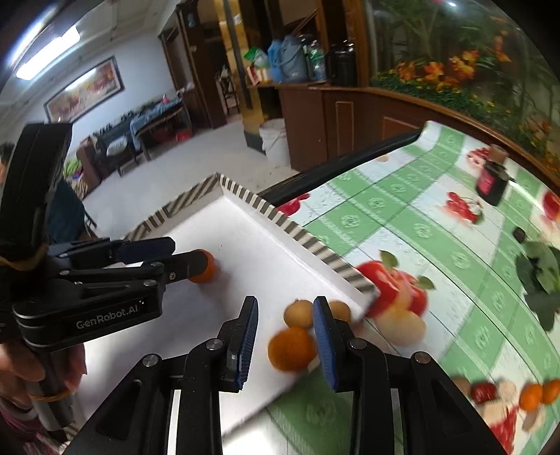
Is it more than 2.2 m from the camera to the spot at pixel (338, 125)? No
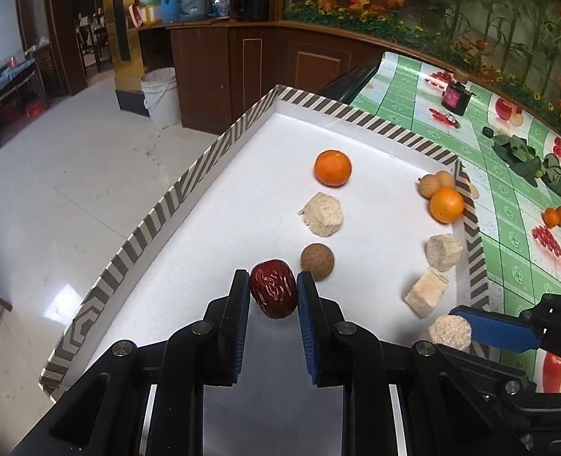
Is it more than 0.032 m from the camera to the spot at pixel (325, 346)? Yes
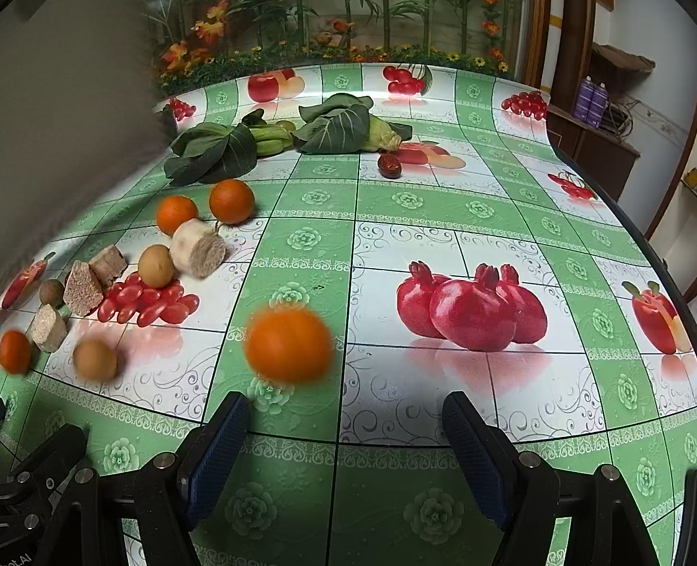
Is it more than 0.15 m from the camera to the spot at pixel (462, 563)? No
